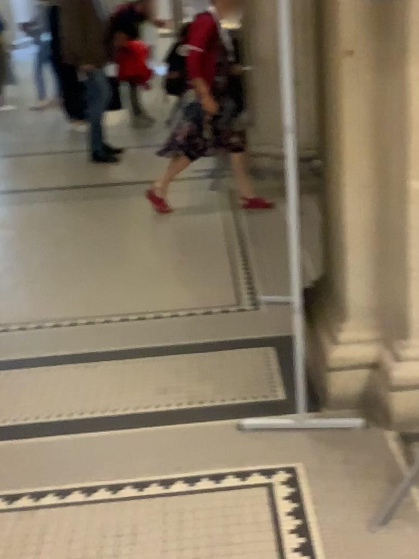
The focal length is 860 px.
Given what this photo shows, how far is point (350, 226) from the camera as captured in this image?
9.72ft

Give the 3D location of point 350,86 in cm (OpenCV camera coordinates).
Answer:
(46, -64, 282)

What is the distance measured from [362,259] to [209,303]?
51.9 inches

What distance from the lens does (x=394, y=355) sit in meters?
2.95

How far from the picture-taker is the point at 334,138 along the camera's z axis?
2.87 meters

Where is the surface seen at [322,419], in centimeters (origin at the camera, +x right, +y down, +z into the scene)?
(40, 49, 305)

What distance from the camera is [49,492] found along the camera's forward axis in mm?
2734

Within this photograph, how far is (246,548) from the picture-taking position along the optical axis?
93.7 inches

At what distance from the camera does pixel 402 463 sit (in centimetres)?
267

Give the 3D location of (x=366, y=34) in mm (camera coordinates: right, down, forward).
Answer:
(510, -798, 2770)

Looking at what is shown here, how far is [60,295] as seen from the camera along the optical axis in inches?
177

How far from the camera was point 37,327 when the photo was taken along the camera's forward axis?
13.4ft

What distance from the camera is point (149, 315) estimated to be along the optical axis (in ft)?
13.5

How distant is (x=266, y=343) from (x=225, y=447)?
0.85 meters
